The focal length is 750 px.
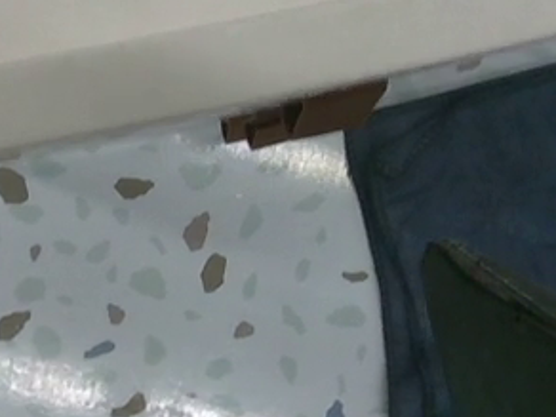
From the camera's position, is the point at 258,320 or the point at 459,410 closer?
the point at 459,410

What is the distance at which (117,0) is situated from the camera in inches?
5.41

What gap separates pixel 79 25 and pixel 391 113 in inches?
10.72

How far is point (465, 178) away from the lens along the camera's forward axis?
1.302ft

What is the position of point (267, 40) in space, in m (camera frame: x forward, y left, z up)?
(0.138, 0.002, 0.031)

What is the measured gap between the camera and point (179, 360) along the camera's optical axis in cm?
39.1

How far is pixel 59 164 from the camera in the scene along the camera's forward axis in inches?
14.61

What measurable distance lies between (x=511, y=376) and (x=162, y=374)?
0.301 meters

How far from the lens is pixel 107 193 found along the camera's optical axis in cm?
37.7

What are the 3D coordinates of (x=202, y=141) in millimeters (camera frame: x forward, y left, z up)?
(384, 39, 35)

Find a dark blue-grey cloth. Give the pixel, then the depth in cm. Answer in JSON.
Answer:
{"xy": [539, 240], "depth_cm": 39.8}

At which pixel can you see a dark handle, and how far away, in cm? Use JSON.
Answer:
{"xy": [301, 117], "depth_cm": 18.9}

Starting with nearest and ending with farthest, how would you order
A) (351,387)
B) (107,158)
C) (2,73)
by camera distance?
(2,73) < (107,158) < (351,387)

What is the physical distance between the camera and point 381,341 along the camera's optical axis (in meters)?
0.412

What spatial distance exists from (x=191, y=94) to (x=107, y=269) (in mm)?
260

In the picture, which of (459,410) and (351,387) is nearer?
(459,410)

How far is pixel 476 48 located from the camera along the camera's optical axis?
146 millimetres

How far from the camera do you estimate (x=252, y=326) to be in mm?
397

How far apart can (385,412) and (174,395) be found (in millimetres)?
114
